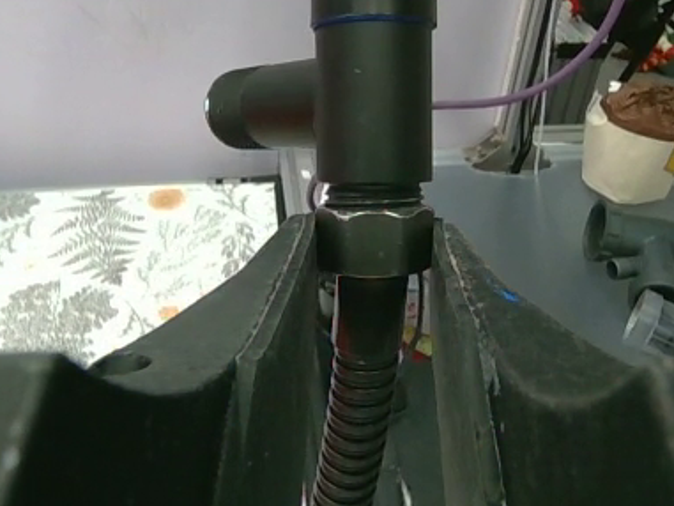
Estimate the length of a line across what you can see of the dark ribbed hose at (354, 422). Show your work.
Physical size ≈ 1.2 cm
Edges: (328, 419), (386, 427)
Apparent size = sqrt((386 - 328)^2 + (427 - 419)^2) = 59 px
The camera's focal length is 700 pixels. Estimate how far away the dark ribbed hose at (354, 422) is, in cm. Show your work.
Depth = focal length * physical size / apparent size = 700 * 1.2 / 59 = 14.2 cm
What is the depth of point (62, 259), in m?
0.702
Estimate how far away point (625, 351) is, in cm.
66.3
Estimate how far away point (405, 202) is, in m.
0.137
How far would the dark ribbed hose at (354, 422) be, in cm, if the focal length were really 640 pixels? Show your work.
Depth = focal length * physical size / apparent size = 640 * 1.2 / 59 = 13.0 cm
